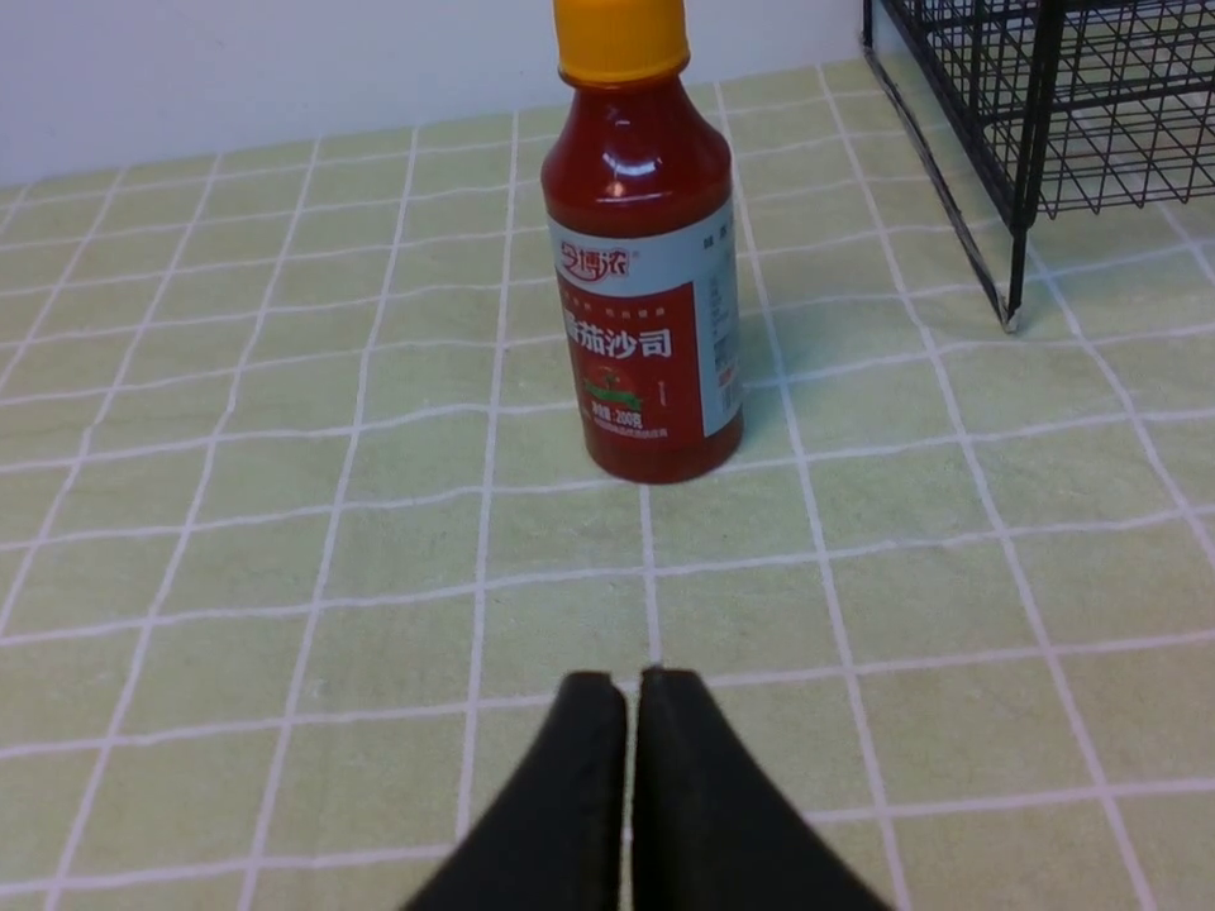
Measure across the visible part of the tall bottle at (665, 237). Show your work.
Real size ≈ 4.9 cm
Edges: (553, 246), (736, 232)
Size in the image = √((736 − 553)² + (246 − 232)²) = 184 px
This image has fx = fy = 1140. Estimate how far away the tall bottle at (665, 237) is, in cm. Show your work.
Depth = focal length × real size / size in the image = 1140 × 4.9 / 184 = 30.4 cm
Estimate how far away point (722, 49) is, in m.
0.550
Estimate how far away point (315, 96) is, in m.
0.555
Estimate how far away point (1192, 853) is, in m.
0.243
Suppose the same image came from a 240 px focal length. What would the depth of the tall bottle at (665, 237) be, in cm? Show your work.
Depth = focal length × real size / size in the image = 240 × 4.9 / 184 = 6.4 cm
